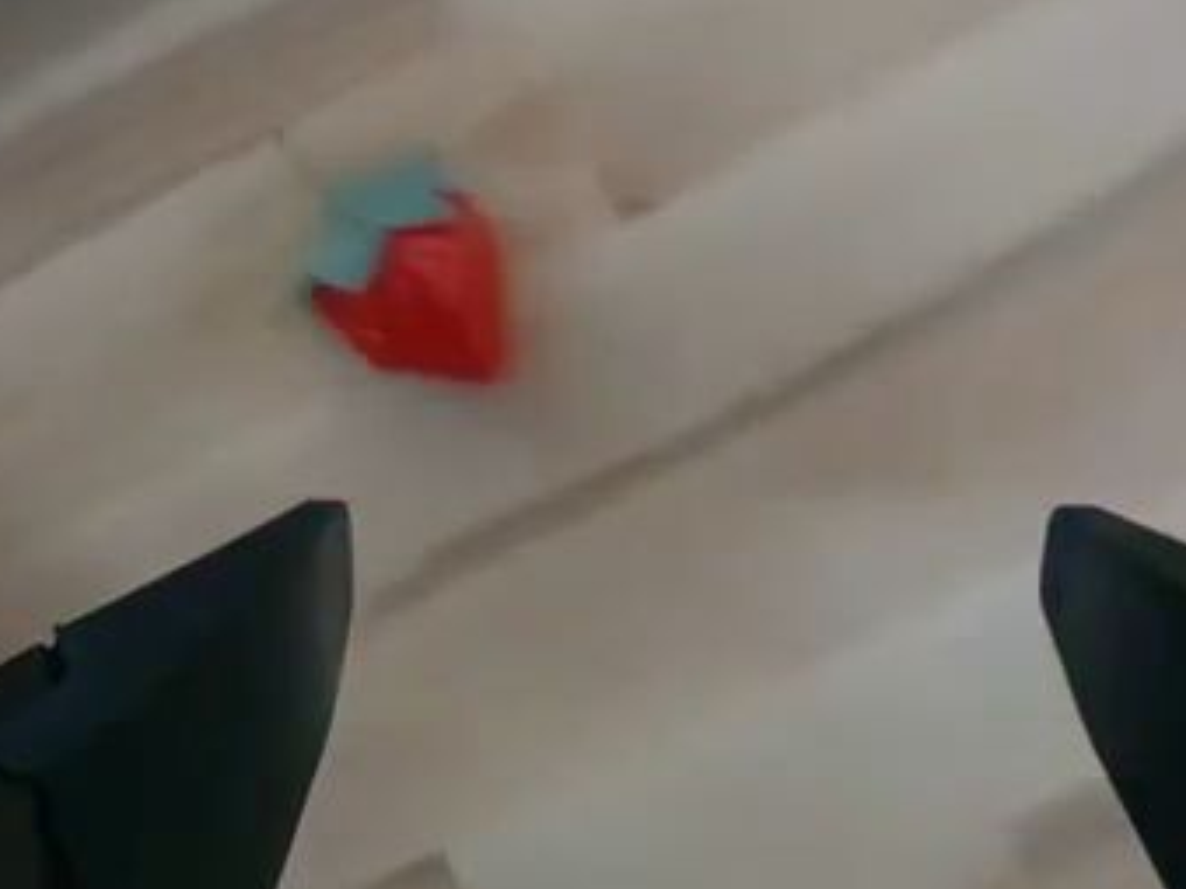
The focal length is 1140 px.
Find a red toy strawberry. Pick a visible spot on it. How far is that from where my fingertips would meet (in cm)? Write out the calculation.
Where the fingertips would meet: at (705, 552), depth ≈ 11.0 cm
Red toy strawberry: at (407, 260), depth ≈ 17.6 cm
Ahead = object depth − fingertip depth = 17.6 − 11.0 = 6.6 cm
Right of the fingertips ≈ -4.0 cm
Down from the fingertips ≈ -3.4 cm
Straight-line distance = √(ahead² + right² + down²) = √(6.6² + (-4.0)² + (-3.4)²) = 8.4 cm
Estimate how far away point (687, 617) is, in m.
0.208
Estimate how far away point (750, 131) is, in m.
0.201
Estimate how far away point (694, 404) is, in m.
0.205
